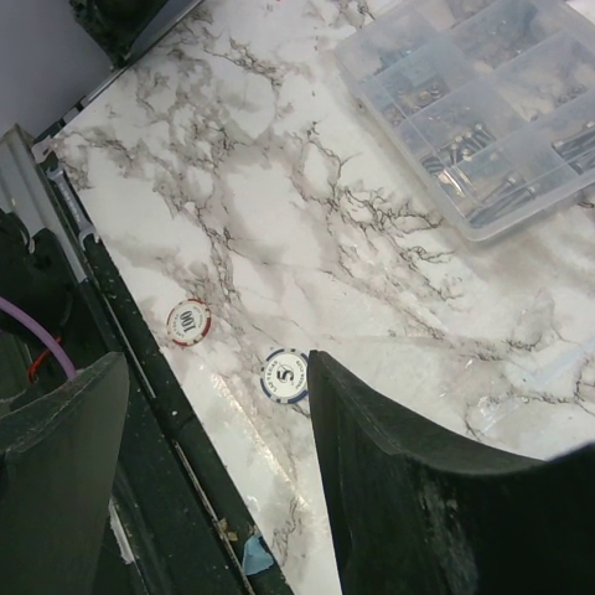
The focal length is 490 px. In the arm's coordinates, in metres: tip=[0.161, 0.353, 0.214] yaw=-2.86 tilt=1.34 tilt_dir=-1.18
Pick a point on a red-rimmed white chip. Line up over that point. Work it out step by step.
Red-rimmed white chip: at (190, 316)
Going straight down, the gripper lands at: (350, 450)
Error right in the picture: about -0.117 m
Error up in the picture: about 0.113 m
Picture right, in the arm's axes = (cos(yaw), sin(yaw)) = (cos(-2.86), sin(-2.86)) = (-0.961, -0.278)
Picture up, in the arm's axes = (-sin(yaw), cos(yaw)) = (0.278, -0.961)
Move = error right * picture right + error up * picture up = -0.117 * (-0.961, -0.278) + 0.113 * (0.278, -0.961) = (0.144, -0.076) m
Target = tip + move = (0.161, 0.353) + (0.144, -0.076) = (0.305, 0.277) m
Length of the move = sqrt(0.144^2 + (-0.076)^2) = 0.163 m
Lined up before moving (within 0.02 m)? 0.163 >= 0.02, so no
